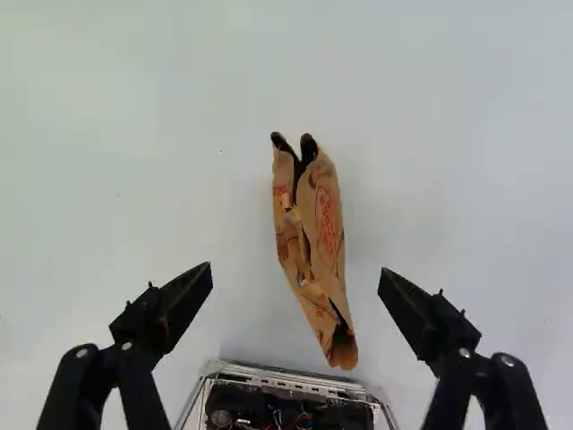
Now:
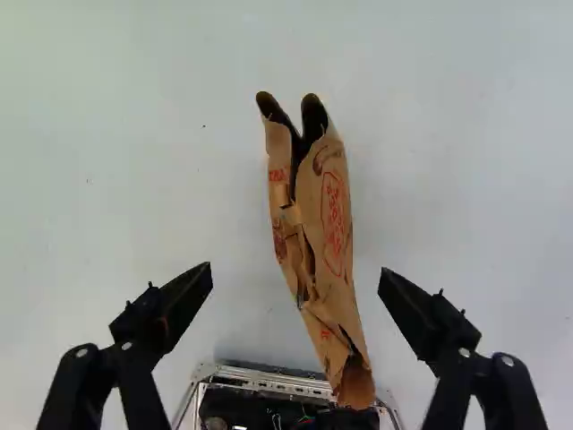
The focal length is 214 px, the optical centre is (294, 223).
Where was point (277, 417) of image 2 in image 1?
[277, 412]
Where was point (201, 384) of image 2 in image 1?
[209, 380]
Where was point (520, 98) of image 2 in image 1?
[482, 128]
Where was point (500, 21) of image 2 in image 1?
[462, 67]
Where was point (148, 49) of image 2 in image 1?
[176, 90]
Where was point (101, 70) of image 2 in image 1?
[136, 105]
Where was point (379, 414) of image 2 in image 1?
[373, 410]
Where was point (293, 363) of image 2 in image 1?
[292, 364]
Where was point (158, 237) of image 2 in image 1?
[175, 245]
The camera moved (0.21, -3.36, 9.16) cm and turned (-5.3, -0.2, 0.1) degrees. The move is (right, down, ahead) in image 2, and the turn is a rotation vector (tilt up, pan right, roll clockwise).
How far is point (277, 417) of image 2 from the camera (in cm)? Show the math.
Match in image 1: (277, 412)
Lens distortion: small
With the camera's turn undone = (277, 412) rotated by (5.3, 0.2, -0.1) degrees = (279, 379)
Disparity in y = 379 - 417 = -38 px
Pixels from centre = 379 - 223 = 156 px
Depth = (focal length · move down - pixels from centre · move ahead) / disparity = (214 · (-3.36) - 156 · 9.16) / (-38) = (-719.04 - 1428.96) / (-38) = -2148 / (-38) = 56.5 cm
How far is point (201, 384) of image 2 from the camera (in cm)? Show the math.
Match in image 1: (209, 380)
Lens distortion: small
With the camera's turn undone = (209, 380) rotated by (5.3, 0.2, -0.1) degrees = (215, 351)
Disparity in y = 351 - 384 = -33 px
Pixels from centre = 351 - 223 = 128 px
Depth = (focal length · move down - pixels from centre · move ahead) / disparity = (214 · (-3.36) - 128 · 9.16) / (-33) = (-719.04 - 1172.48) / (-33) = -1891.52 / (-33) = 57.3 cm
